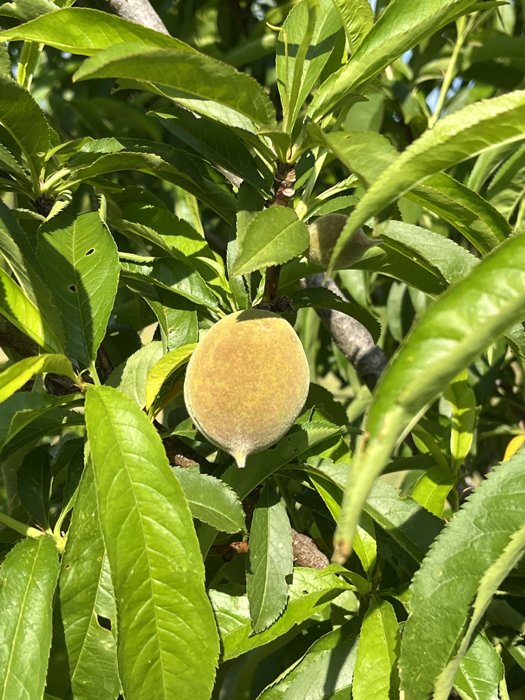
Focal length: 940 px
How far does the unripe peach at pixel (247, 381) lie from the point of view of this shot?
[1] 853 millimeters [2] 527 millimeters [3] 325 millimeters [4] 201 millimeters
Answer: 3
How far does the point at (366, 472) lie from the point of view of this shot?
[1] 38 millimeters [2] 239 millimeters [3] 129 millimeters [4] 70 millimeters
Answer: 2
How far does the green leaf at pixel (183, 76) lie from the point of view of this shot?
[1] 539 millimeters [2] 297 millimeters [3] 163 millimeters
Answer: 2
